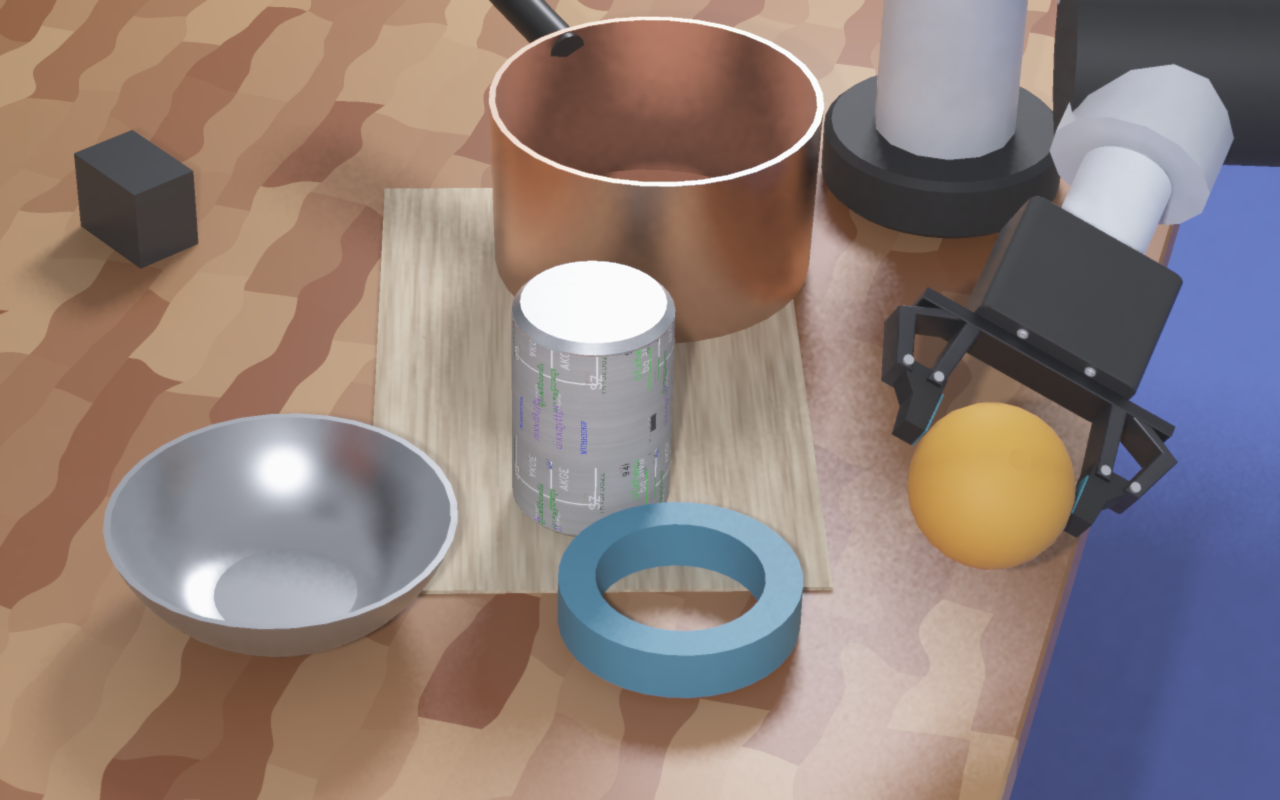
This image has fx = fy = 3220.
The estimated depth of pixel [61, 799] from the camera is 1.34 metres.
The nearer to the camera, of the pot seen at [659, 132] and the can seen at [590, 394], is the can.
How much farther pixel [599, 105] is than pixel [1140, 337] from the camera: 0.32 metres.
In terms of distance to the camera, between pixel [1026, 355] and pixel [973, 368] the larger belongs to pixel [973, 368].
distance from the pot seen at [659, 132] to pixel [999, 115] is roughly 0.18 metres
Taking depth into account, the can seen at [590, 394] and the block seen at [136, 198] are 0.33 metres apart.
